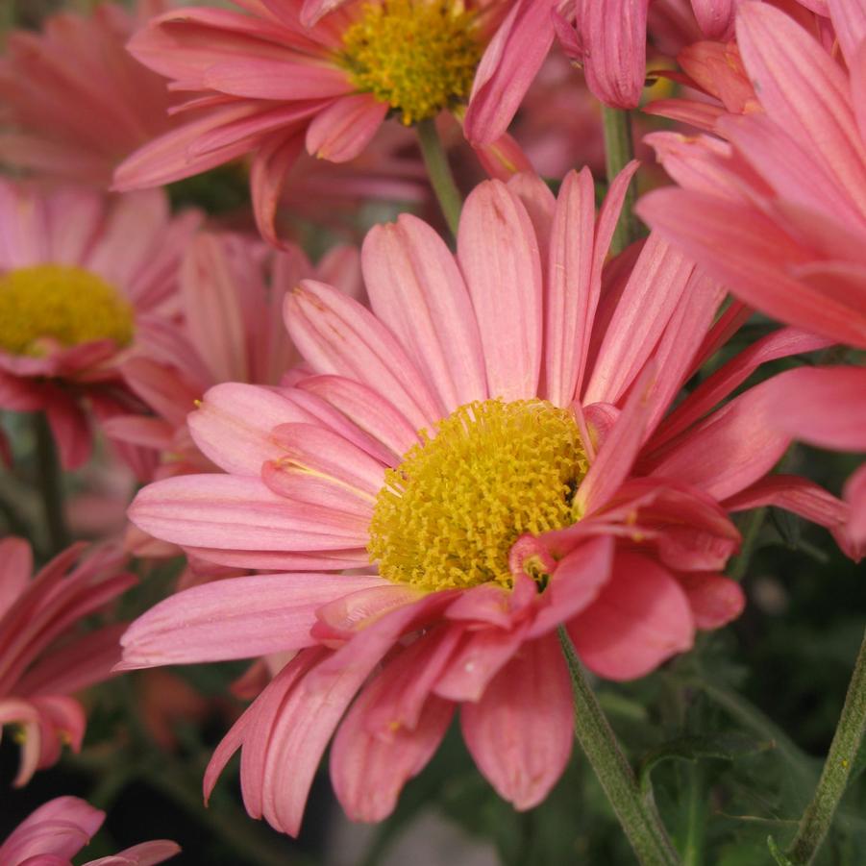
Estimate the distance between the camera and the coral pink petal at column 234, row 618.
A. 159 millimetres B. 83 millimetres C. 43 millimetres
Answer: A
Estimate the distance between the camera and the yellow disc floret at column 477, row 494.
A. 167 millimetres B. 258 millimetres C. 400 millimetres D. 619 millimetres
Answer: A
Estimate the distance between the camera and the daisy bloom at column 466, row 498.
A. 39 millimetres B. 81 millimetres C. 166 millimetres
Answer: C
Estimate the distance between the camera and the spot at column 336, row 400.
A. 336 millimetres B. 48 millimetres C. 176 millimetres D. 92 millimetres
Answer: C
